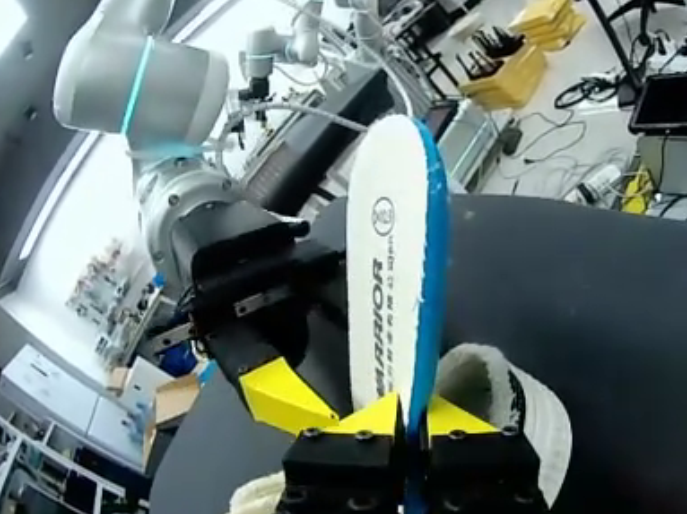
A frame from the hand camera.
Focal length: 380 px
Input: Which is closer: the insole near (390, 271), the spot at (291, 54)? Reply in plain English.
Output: The insole near (390, 271) is nearer the lens.
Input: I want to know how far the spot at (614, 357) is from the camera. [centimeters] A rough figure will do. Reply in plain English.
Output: Around 14 centimetres.
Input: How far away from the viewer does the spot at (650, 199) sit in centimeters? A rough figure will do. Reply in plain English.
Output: I'd estimate 82 centimetres.
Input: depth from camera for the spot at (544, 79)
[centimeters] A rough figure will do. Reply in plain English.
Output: 183 centimetres from the camera.
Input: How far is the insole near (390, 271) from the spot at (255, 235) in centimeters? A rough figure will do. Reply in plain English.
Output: Straight line: 12 centimetres.
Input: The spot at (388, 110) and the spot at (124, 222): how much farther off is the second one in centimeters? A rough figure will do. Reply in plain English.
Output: 272 centimetres behind.
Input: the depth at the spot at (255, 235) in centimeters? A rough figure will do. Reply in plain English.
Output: Depth: 21 centimetres.
